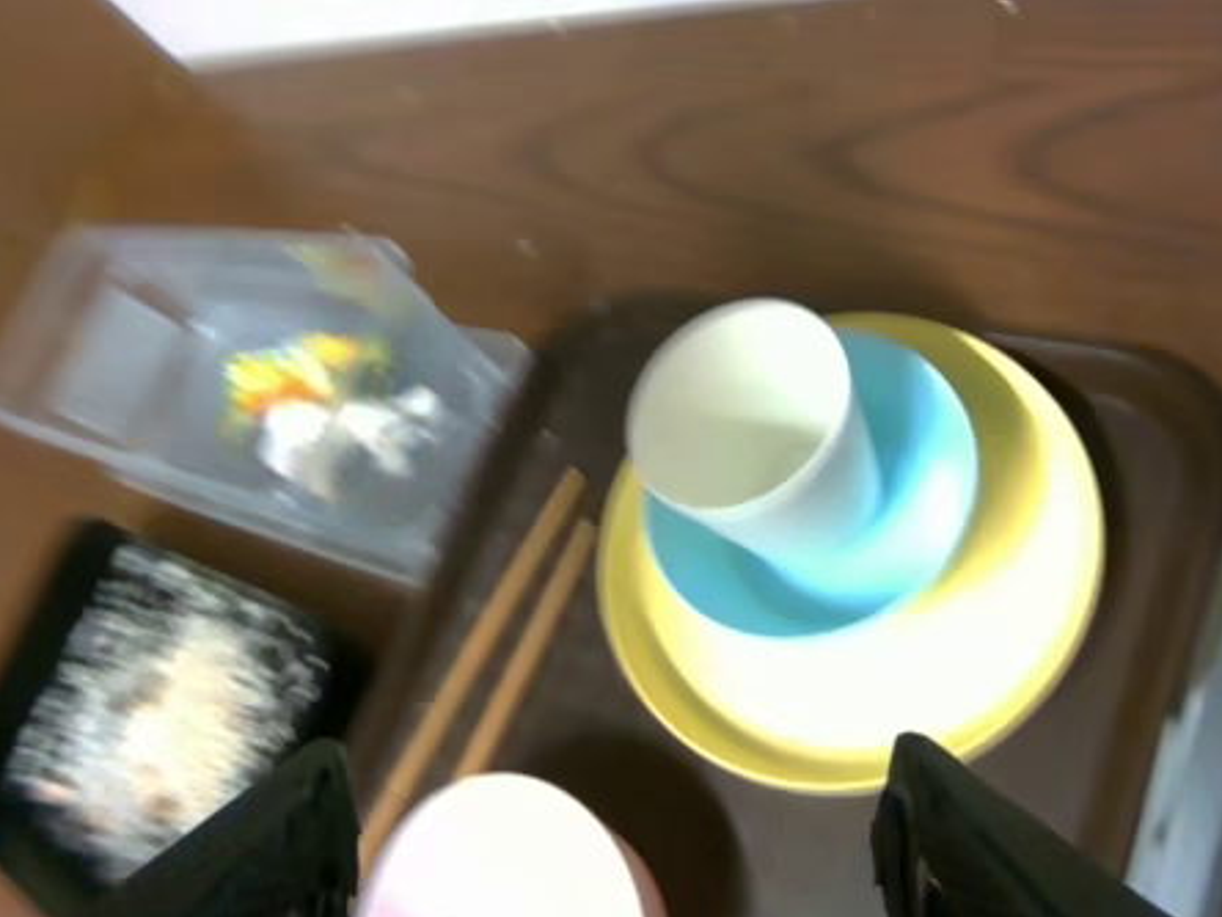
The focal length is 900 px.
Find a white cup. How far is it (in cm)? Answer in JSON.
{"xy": [741, 425], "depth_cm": 29.1}
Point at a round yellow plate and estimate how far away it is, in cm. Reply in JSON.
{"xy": [791, 711], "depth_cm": 32.7}
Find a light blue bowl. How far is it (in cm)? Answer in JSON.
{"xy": [766, 601], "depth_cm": 32.7}
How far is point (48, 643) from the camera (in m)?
0.568
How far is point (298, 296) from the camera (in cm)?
52.8
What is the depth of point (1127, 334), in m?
0.328
